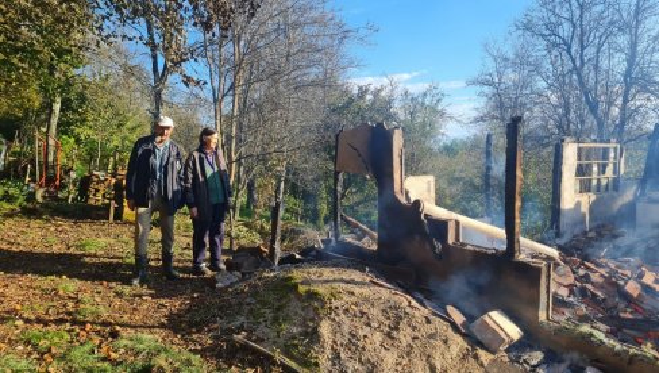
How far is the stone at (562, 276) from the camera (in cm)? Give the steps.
Edges: (552, 277), (574, 277)
Physical span ≈ 27.2 cm
Span in the image = 574 - 552 = 22 px
Focal length ≈ 470 px
Distance = focal length * physical span / span in the image = 470 * 27.2 / 22 = 581.1 cm
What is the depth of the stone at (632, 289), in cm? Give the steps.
Edges: (623, 284), (640, 297)
Physical span ≈ 25.9 cm
Span in the image = sqrt((640 - 623)^2 + (297 - 284)^2) = 21 px
Distance = focal length * physical span / span in the image = 470 * 25.9 / 21 = 579.7 cm
